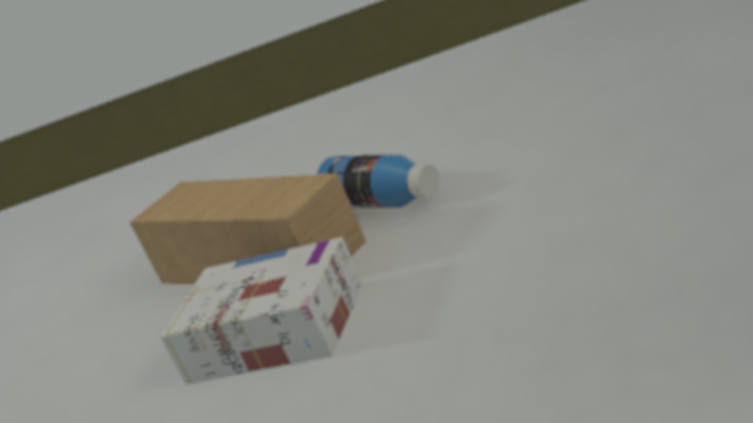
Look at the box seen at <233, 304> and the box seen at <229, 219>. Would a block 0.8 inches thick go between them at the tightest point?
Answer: No
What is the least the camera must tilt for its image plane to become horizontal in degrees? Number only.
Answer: 67
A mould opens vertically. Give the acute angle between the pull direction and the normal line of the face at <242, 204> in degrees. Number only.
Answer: 0
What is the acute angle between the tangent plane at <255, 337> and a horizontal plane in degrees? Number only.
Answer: 90
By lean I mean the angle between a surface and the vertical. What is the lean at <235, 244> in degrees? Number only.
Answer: 0
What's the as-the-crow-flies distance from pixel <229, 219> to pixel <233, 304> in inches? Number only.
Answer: 4.7
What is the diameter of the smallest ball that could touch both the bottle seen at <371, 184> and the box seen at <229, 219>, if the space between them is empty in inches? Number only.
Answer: 1.6
